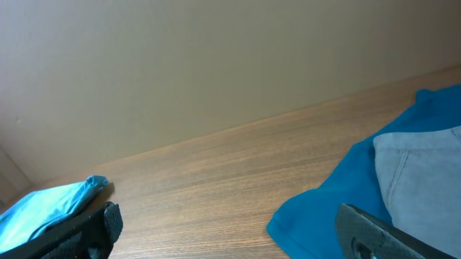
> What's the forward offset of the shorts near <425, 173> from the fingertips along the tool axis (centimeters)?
14.3
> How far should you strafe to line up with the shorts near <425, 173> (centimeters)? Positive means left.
-21.7
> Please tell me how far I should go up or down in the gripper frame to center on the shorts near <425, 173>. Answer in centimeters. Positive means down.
8.0
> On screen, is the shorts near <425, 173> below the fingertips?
no
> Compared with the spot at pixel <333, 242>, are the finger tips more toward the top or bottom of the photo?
top
